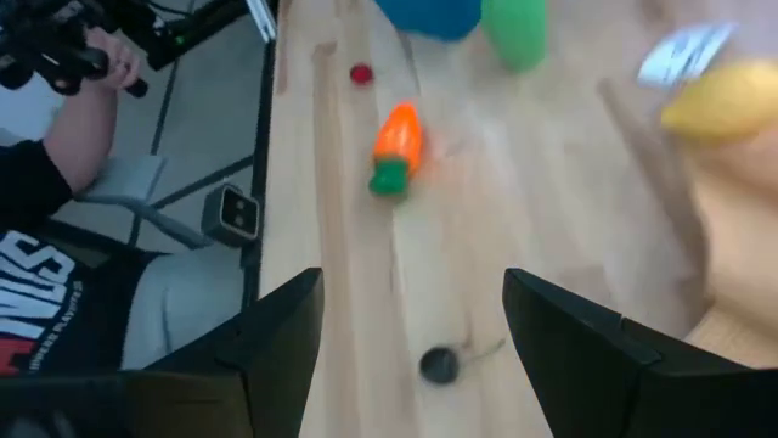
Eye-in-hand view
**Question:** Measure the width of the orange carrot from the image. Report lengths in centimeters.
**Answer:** The orange carrot: about 4.2cm.

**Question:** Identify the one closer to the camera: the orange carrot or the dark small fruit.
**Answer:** That would be the dark small fruit.

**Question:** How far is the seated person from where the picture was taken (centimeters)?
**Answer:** It's roughly 67.4cm from the lens.

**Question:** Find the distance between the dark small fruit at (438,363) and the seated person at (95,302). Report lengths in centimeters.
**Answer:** That's roughly 68.7cm.

